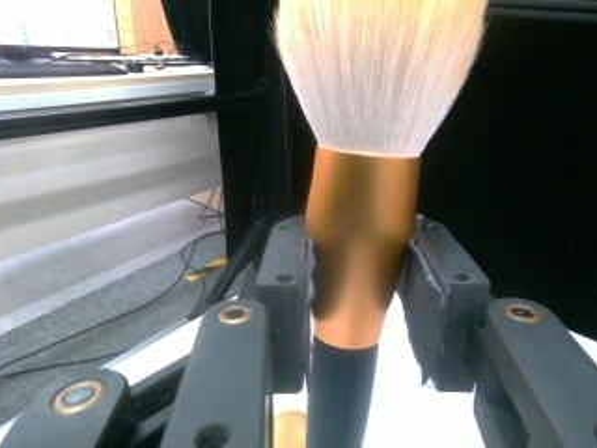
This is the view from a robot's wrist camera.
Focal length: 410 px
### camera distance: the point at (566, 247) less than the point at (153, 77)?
yes

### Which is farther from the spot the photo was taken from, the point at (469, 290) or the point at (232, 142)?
the point at (232, 142)

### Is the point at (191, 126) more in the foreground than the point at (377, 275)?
no

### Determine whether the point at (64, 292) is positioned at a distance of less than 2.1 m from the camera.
yes

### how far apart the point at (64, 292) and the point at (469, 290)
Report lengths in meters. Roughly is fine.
approx. 1.6 m

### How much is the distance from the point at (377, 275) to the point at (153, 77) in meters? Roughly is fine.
approx. 1.5 m

